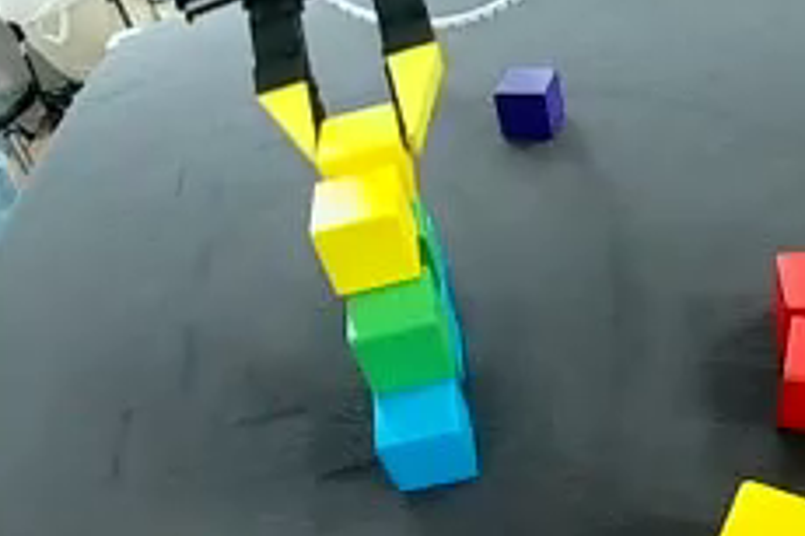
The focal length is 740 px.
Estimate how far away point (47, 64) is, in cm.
181.0
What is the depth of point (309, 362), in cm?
32.0
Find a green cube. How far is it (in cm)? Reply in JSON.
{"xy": [393, 324], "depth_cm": 24.1}
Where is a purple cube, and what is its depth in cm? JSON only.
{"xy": [533, 110], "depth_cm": 40.2}
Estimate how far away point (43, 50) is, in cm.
173.0
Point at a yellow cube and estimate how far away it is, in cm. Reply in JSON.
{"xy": [775, 534], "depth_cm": 19.7}
